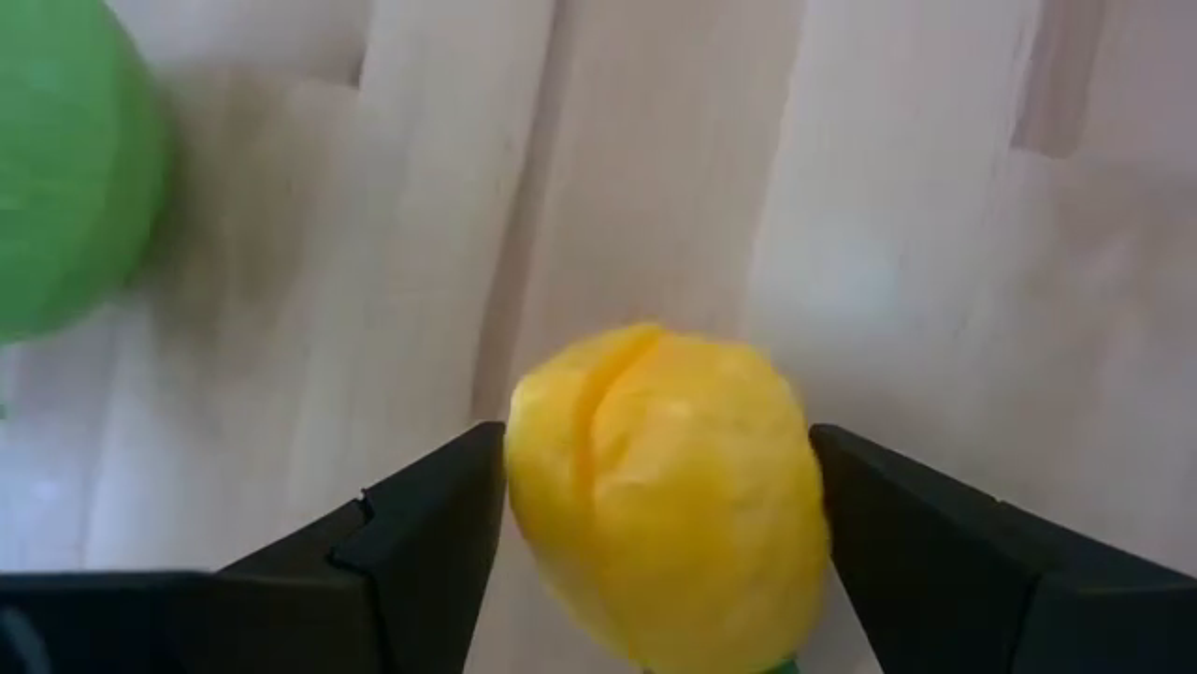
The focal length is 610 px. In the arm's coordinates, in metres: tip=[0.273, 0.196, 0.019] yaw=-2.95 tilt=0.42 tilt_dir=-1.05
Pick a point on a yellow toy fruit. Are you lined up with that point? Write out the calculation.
Yellow toy fruit: at (666, 497)
Where the gripper would land: (659, 447)
Error right in the picture ≈ 0.002 m
Error up in the picture ≈ -0.004 m
Picture right, in the arm's axes = (cos(yaw), sin(yaw)) = (cos(-2.95), sin(-2.95)) = (-0.982, -0.190)
Picture up, in the arm's axes = (-sin(yaw), cos(yaw)) = (0.190, -0.982)
Move = error right × picture right + error up × picture up = 0.002 × (-0.982, -0.190) + (-0.004) × (0.190, -0.982) = (-0.003, 0.004) m
Goal = tip + move = (0.273, 0.196) + (-0.003, 0.004) = (0.270, 0.200) m
Length of the move = √((-0.003)² + 0.004²) = 0.005 m
Lined up (within 0.02 m)? 0.005 < 0.02, so yes
